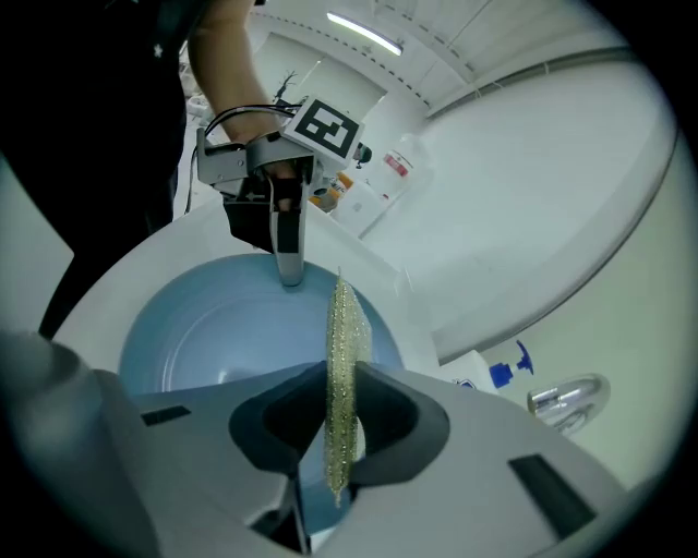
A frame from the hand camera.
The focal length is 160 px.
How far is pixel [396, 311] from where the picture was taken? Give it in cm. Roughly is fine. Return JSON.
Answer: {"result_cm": 41}
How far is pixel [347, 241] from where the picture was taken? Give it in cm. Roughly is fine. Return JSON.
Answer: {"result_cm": 45}
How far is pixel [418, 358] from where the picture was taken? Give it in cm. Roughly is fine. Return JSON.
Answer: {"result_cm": 32}
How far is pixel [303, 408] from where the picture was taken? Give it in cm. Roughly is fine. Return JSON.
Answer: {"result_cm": 7}
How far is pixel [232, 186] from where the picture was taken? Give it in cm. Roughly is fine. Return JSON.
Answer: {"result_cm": 12}
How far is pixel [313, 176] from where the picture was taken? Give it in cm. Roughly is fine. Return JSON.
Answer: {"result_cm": 13}
